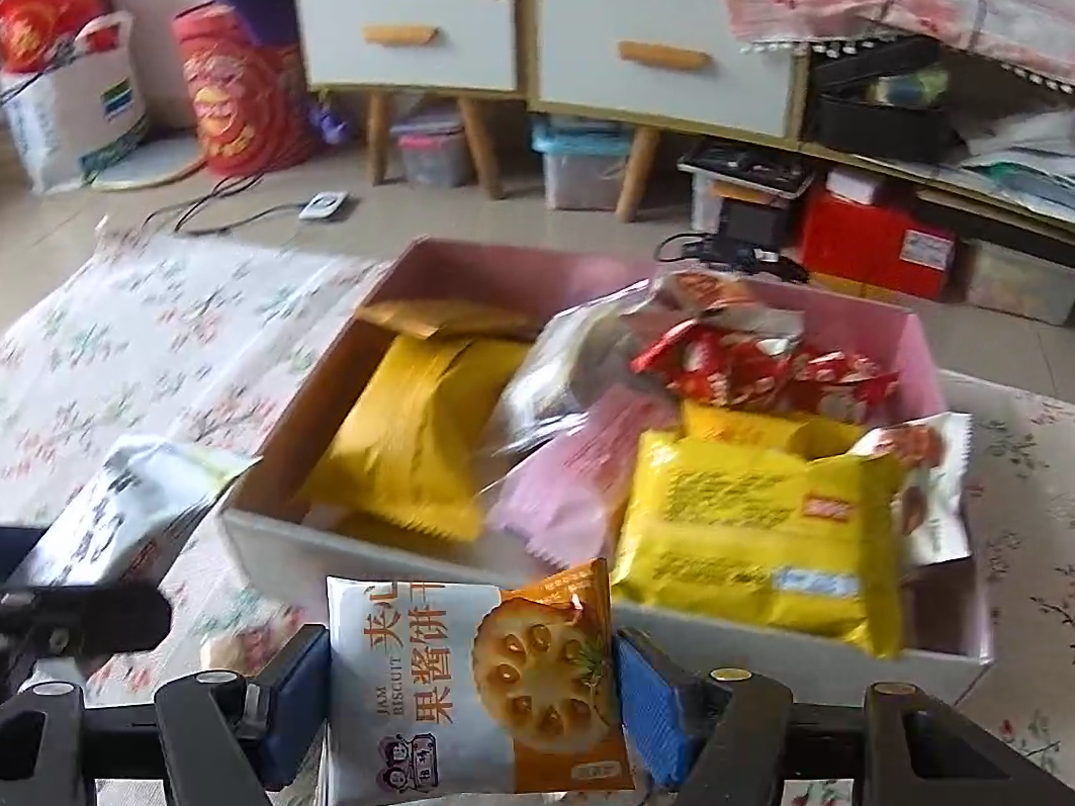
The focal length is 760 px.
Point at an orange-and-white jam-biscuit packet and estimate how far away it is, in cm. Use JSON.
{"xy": [454, 686], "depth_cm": 12.6}
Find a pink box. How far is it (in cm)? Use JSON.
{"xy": [285, 553], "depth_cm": 24.0}
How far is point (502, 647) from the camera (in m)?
0.13
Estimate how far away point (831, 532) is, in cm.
19.7
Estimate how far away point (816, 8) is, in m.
0.76
